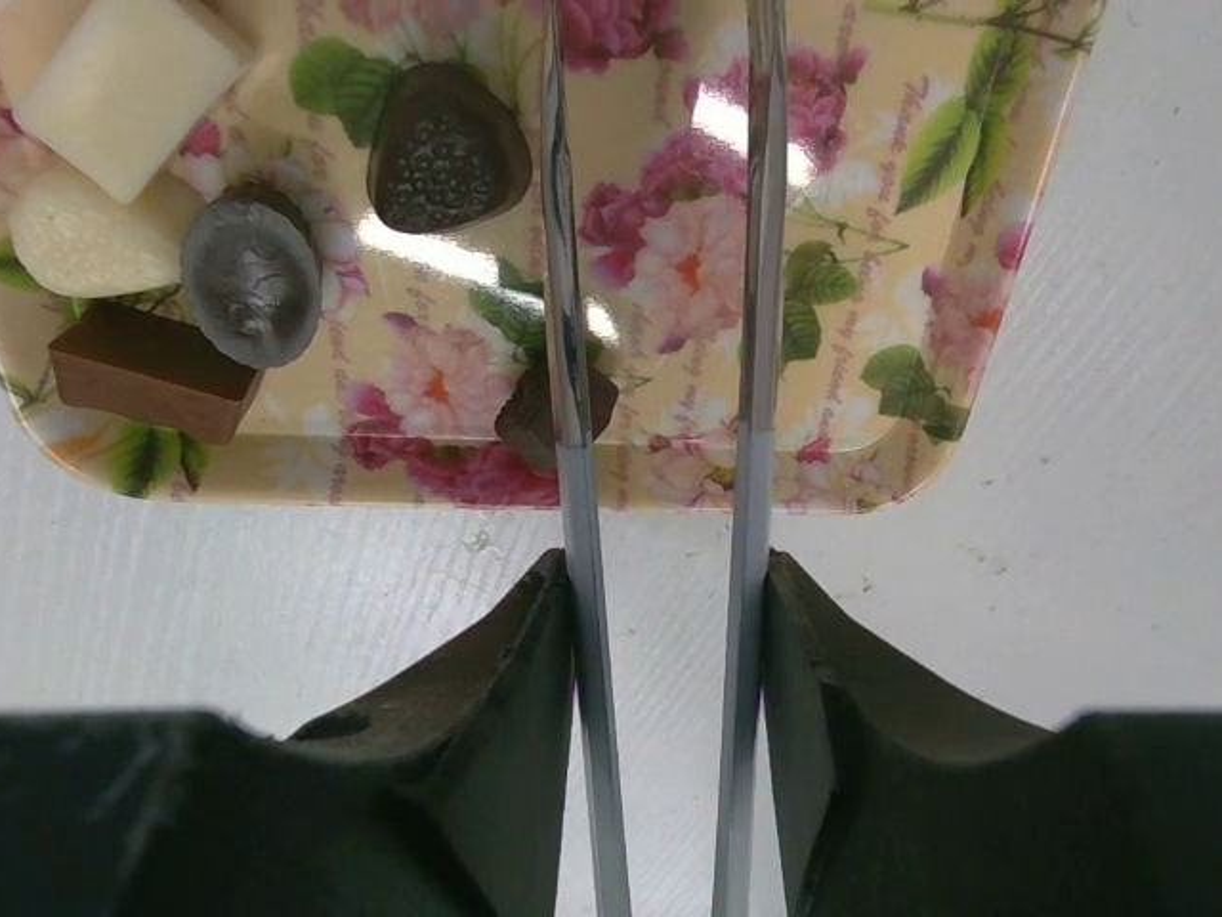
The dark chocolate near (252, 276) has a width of 1.0 in.
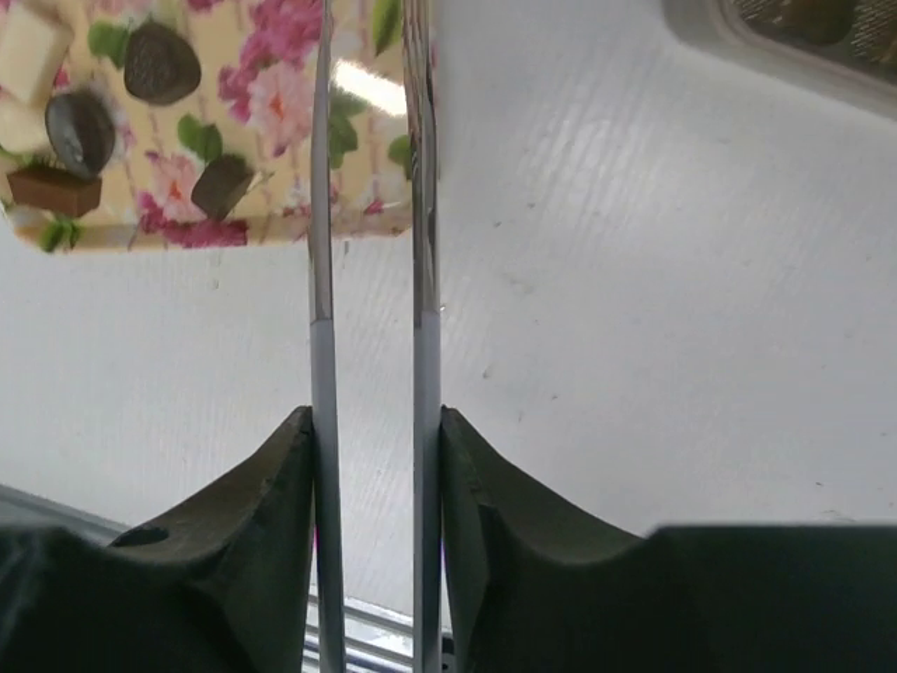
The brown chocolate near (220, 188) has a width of 0.8 in.
